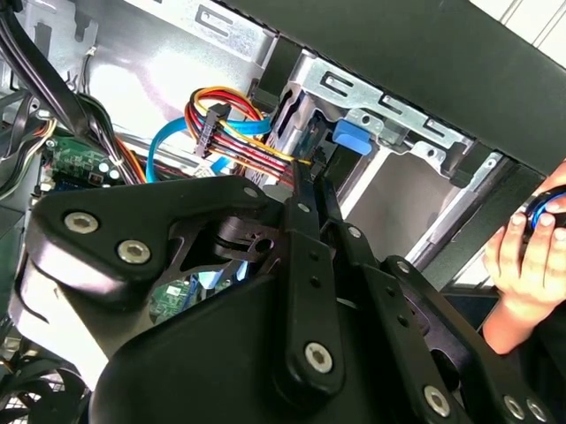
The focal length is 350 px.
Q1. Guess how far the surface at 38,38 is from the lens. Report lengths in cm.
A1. It's about 20.3 centimeters away.

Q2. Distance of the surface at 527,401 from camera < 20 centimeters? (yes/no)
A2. Yes.

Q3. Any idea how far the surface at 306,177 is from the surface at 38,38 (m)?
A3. It's about 0.187 meters.

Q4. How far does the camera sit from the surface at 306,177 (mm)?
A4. It's roughly 140 millimeters from the lens.

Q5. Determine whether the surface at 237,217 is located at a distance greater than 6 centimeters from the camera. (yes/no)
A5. Yes.

